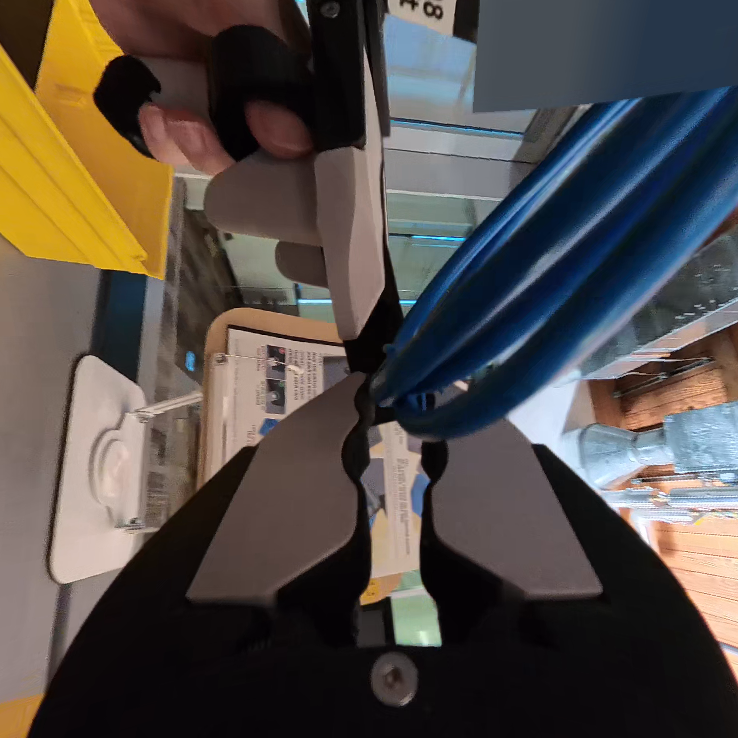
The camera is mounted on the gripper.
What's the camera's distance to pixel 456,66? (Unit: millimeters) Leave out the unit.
2989

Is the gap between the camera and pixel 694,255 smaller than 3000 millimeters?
yes

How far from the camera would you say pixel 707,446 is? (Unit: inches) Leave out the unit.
71.0

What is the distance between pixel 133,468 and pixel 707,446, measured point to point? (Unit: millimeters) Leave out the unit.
2347

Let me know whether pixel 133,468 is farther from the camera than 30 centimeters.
yes

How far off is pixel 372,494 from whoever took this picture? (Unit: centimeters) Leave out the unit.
48.0

